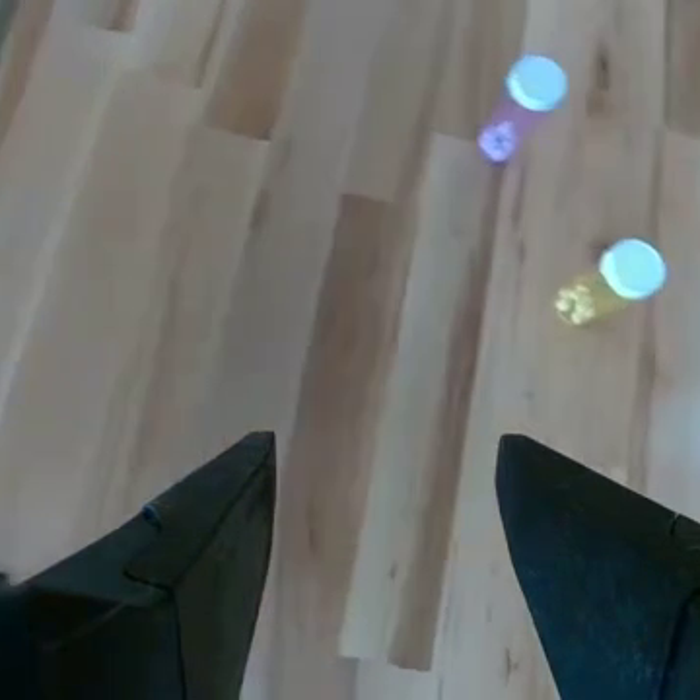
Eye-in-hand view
What's the distance from the claw tips to the pink bottle @ (537, 84)? I need it in metres. Answer in JSON. -> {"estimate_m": 0.258}
